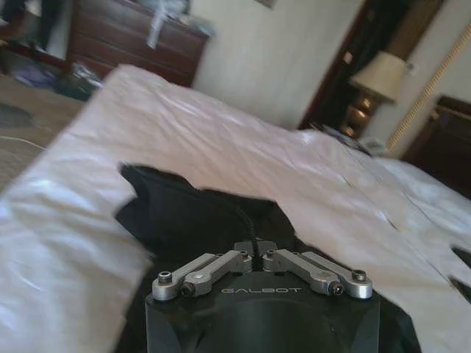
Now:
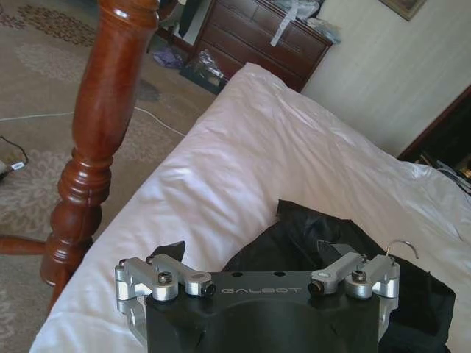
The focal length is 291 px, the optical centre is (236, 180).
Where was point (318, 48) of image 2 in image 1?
[196, 43]
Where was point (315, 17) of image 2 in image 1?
[187, 13]
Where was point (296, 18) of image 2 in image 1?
[166, 16]
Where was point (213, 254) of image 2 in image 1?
[85, 260]
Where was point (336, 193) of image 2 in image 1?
[227, 170]
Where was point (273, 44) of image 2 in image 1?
[150, 45]
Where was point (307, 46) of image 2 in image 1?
[186, 43]
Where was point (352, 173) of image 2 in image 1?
[243, 149]
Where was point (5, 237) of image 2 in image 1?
out of view
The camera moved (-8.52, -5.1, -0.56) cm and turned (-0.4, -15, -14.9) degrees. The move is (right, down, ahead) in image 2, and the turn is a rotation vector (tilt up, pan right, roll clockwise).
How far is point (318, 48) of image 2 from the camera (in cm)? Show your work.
In image 1: (196, 43)
Lens distortion: small
With the camera's turn undone = (196, 43) rotated by (0.4, 15, 14.9) degrees = (309, 43)
Disparity in x = 309 - 318 = -9 px, too small to triangulate
Estimated depth ≈ 273.7 cm
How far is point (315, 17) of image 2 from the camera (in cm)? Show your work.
In image 1: (187, 13)
Lens distortion: small
With the camera's turn undone = (187, 13) rotated by (0.4, 15, 14.9) degrees = (308, 12)
Disparity in x = 308 - 315 = -7 px, too small to triangulate
Estimated depth ≈ 283.5 cm
